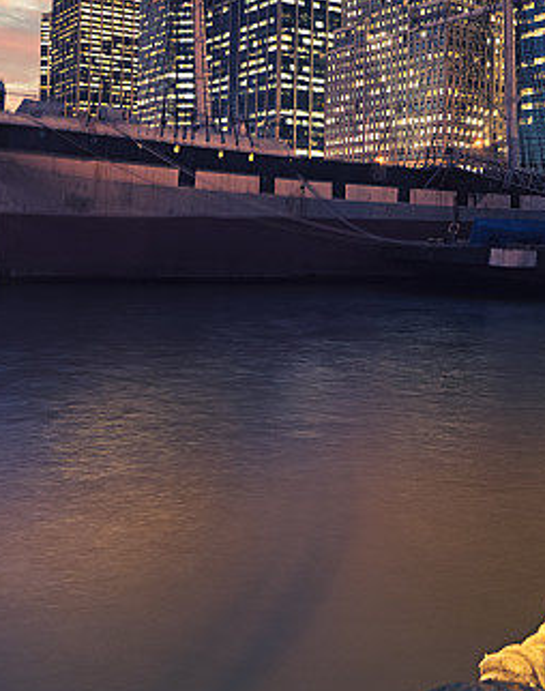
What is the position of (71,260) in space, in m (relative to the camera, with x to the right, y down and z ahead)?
(-8.22, -3.61, 33.74)

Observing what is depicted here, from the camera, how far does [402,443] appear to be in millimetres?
10801

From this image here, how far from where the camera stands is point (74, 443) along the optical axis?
10.6 metres

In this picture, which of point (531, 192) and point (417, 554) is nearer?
point (417, 554)

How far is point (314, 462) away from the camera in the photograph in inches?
390

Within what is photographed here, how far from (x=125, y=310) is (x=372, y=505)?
19.0 m

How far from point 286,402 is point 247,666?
8274 millimetres

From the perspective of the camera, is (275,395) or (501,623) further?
(275,395)

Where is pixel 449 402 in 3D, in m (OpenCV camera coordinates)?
(2.90, 0.88, 13.40)

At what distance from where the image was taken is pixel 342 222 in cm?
3577

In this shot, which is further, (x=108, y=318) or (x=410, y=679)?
(x=108, y=318)

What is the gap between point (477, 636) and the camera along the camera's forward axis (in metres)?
5.41

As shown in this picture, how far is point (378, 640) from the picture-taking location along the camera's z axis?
17.8 ft

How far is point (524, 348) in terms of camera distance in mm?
19888

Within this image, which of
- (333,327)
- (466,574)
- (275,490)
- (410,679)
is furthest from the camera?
(333,327)

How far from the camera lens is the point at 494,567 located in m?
6.61

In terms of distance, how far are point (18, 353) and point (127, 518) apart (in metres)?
11.1

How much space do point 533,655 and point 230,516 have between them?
5.24 m

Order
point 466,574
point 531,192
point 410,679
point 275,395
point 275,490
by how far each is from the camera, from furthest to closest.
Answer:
1. point 531,192
2. point 275,395
3. point 275,490
4. point 466,574
5. point 410,679

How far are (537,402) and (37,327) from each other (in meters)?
13.7

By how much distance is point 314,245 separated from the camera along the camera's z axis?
35640mm

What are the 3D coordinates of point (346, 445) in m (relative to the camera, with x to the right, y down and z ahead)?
(0.97, 1.24, 10.72)

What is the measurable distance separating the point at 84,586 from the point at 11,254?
28.9 metres
